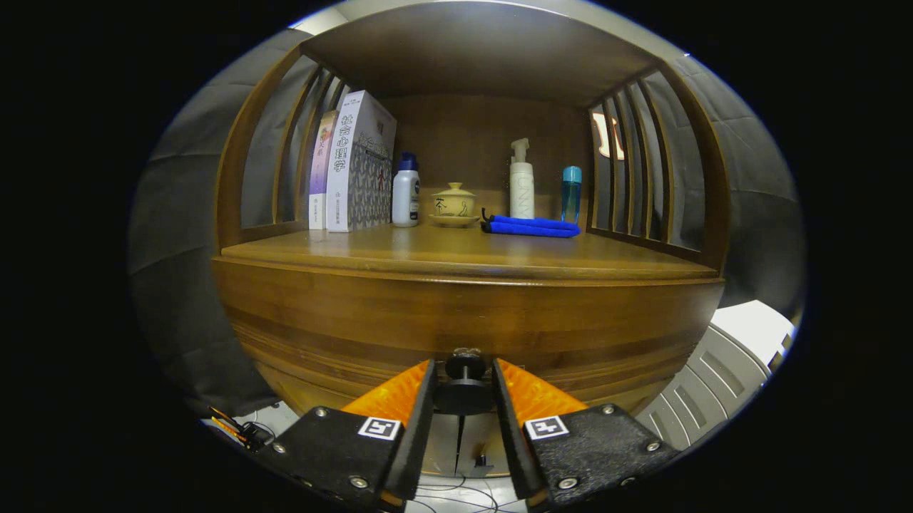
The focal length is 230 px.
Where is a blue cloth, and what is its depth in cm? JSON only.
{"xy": [531, 226], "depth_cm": 32.0}
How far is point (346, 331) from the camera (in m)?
0.155
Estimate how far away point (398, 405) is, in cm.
8.7
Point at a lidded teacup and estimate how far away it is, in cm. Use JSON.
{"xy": [454, 203], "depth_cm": 35.5}
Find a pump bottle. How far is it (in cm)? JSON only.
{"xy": [521, 182], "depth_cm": 37.9}
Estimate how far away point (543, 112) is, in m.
0.403
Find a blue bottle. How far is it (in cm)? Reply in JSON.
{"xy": [570, 192], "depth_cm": 36.7}
